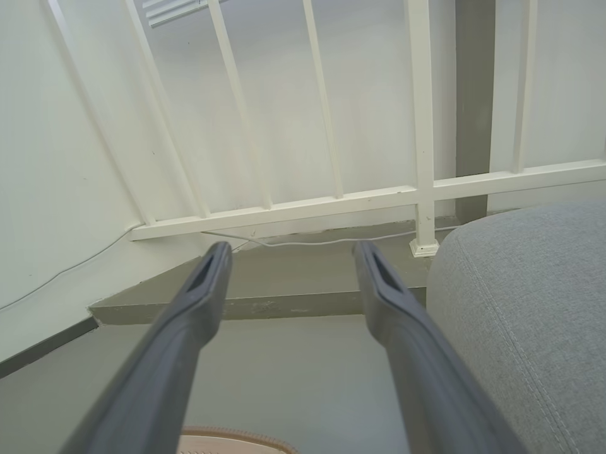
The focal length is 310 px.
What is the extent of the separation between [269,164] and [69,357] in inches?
32.29

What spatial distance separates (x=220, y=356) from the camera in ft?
2.360

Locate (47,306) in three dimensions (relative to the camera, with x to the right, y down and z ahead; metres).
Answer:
(-0.733, 0.228, 0.817)

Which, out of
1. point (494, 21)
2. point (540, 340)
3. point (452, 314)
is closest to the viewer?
point (540, 340)

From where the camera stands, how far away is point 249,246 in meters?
1.042

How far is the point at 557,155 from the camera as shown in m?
0.770

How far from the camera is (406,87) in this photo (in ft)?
2.839

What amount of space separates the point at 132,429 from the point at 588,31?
0.966m

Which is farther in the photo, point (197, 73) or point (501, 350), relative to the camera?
point (197, 73)

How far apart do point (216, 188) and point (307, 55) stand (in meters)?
0.502

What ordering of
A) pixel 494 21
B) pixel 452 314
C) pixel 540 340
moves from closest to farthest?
pixel 540 340 < pixel 452 314 < pixel 494 21

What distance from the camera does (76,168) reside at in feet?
2.559

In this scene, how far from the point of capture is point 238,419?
572 mm

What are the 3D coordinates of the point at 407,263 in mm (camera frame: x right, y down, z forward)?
(257, 92, 779)

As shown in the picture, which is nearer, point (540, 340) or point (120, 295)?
point (540, 340)

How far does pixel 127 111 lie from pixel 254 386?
30.96 inches

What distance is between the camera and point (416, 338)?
7.2 cm

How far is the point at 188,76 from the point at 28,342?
2.982ft

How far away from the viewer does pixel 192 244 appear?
1037 mm

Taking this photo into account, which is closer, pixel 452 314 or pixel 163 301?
pixel 452 314

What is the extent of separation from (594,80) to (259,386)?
3.189 ft

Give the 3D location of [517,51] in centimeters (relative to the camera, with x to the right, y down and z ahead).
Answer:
(50.4, -41.3, 73.4)

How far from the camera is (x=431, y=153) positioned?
695 mm
